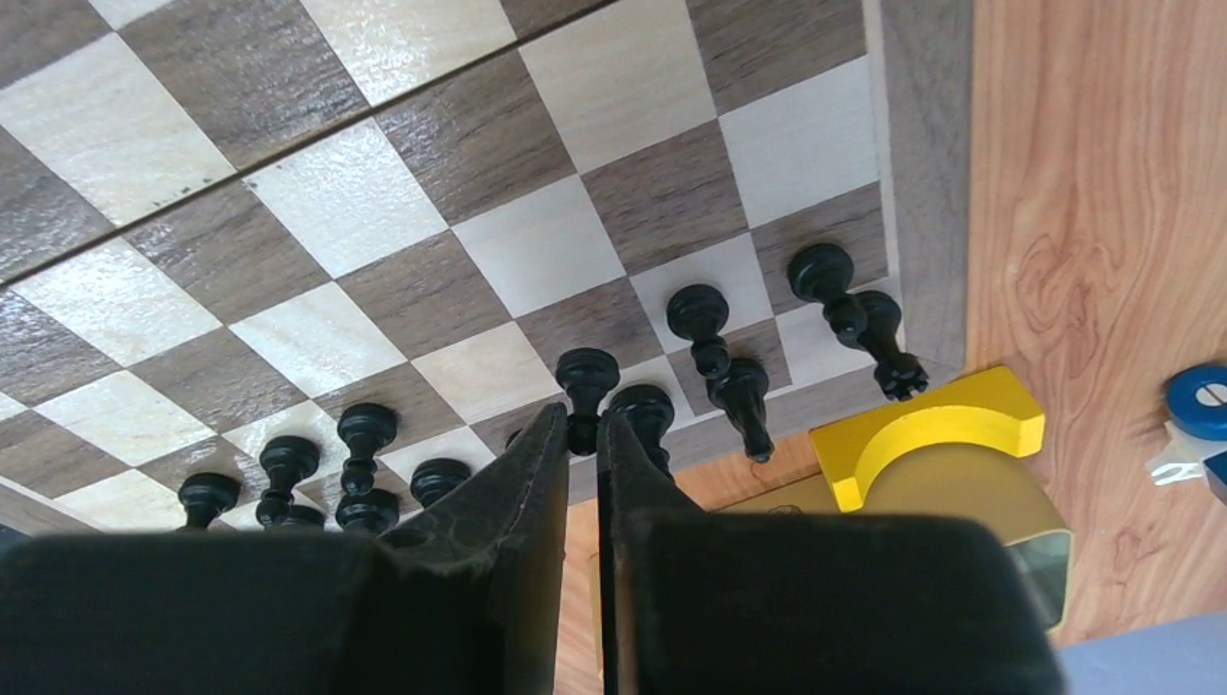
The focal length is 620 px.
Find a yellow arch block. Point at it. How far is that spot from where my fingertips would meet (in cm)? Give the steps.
Where the fingertips would meet: pixel (582, 419), depth ≈ 14.9 cm
Yellow arch block: pixel (981, 411), depth ≈ 22.2 cm
Ahead = object depth − fingertip depth = 22.2 − 14.9 = 7.3 cm
Right of the fingertips ≈ 14.1 cm
Down from the fingertips ≈ 0.6 cm
Distance = √(ahead² + right² + down²) = √(7.3² + 14.1² + 0.6²) = 15.9 cm
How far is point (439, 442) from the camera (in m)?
0.185
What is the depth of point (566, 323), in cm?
15.9
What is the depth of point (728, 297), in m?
0.159
